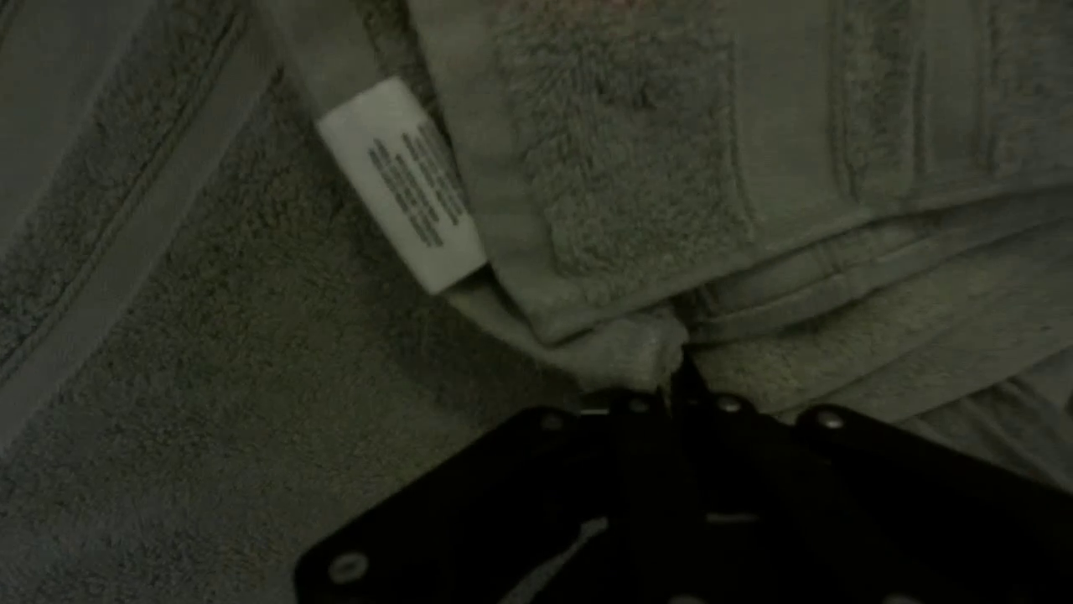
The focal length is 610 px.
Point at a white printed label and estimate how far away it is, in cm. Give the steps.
Location: (401, 185)
Endpoints: (355, 96), (472, 273)
Span in pixels = sqrt((472 - 355)^2 + (273 - 96)^2) = 212 px
Real span ≈ 5.0 cm
Depth = focal length * real span / span in pixels = 610 * 5.0 / 212 = 14.4 cm
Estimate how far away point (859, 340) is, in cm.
17.0
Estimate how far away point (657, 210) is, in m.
0.154
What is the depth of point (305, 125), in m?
0.162
